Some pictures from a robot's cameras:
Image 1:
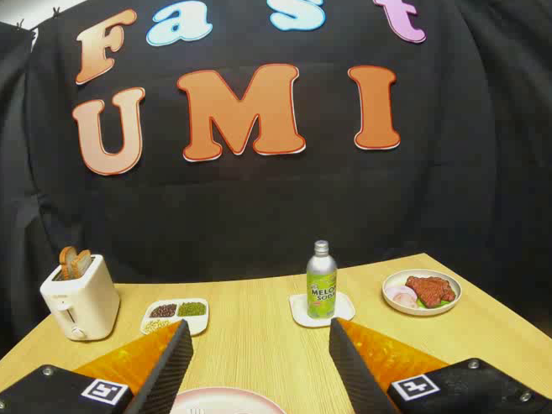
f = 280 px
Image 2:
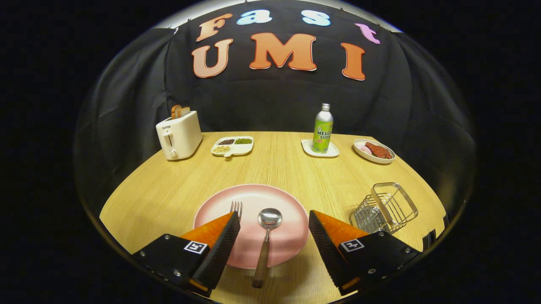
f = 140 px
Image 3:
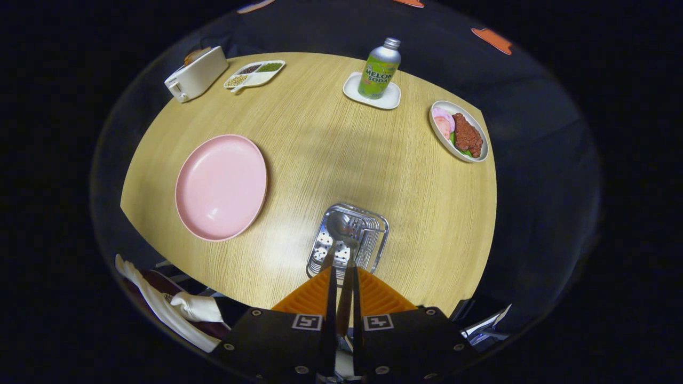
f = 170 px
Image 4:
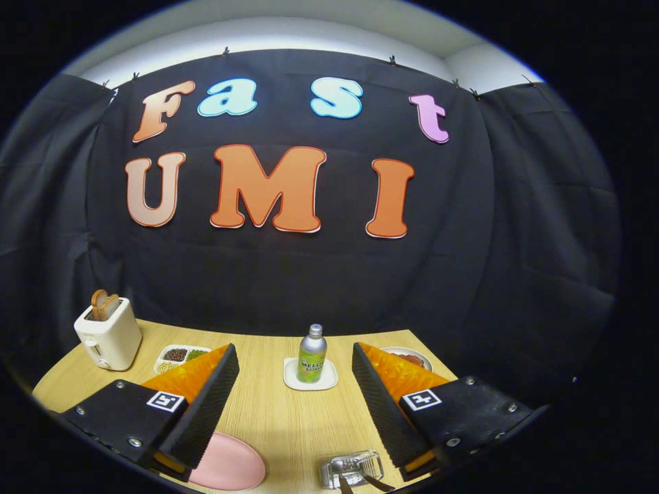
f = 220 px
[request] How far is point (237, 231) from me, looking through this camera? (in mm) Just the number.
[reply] 694
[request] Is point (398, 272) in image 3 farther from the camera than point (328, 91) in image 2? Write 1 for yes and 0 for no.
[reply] 0
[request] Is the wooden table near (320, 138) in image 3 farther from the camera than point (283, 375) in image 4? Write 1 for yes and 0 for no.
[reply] 0
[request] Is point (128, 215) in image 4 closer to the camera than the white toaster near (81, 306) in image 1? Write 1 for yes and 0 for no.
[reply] 0
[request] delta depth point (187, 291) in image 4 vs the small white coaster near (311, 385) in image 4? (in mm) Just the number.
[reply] 254
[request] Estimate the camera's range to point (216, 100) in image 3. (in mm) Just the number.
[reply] 300
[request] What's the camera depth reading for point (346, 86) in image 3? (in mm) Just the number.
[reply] 344
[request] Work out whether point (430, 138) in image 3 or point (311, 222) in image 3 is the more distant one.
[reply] point (430, 138) in image 3
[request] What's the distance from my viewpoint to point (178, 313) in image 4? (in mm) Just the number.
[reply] 726
